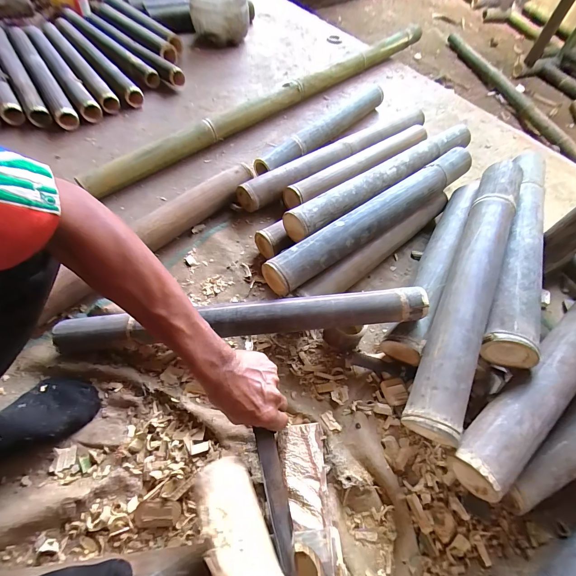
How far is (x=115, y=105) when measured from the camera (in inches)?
35.80

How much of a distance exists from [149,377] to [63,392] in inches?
5.57

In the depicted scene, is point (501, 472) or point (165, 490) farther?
point (165, 490)

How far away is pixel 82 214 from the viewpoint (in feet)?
0.947

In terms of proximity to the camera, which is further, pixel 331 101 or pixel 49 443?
pixel 331 101

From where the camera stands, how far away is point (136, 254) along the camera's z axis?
0.323 m

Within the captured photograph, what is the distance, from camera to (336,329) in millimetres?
537

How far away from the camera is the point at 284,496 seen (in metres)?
0.374

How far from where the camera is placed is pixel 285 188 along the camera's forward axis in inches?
28.66

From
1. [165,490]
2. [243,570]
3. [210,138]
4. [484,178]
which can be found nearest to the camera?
[243,570]

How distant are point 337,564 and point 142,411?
1.232ft

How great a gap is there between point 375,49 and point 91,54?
42.13 inches

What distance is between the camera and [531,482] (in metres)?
0.425

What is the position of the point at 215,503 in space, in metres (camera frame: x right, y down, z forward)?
(-0.081, 0.241, 0.324)

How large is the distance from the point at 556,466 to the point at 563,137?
1.609 metres

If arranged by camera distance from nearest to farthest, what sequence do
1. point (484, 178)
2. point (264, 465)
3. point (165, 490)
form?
point (264, 465), point (165, 490), point (484, 178)

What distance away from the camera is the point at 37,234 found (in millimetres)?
254

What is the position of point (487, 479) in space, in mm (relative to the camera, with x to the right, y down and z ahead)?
(261, 250, 380)

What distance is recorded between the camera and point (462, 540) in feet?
1.420

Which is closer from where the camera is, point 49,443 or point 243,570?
point 243,570

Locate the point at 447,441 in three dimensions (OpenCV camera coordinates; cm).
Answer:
(23.2, 22.3, 42.2)

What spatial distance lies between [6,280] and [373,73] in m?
1.412

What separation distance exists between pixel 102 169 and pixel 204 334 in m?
0.715
